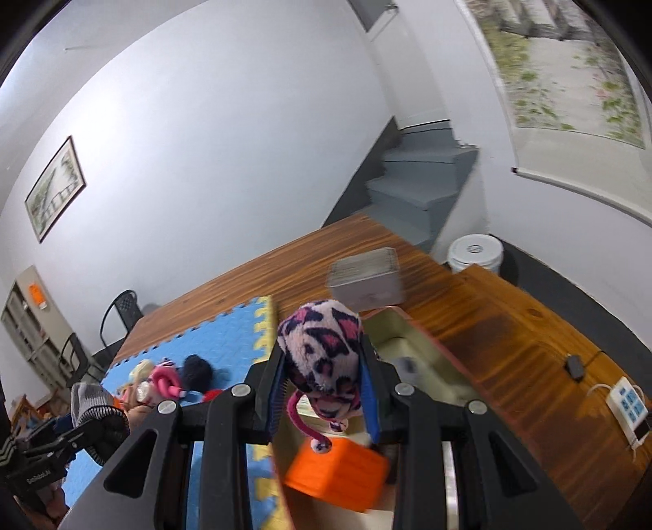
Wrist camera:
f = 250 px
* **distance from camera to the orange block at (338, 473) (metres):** 0.14
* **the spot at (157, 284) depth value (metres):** 1.97
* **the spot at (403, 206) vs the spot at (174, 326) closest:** spot at (174, 326)
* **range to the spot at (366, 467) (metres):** 0.15
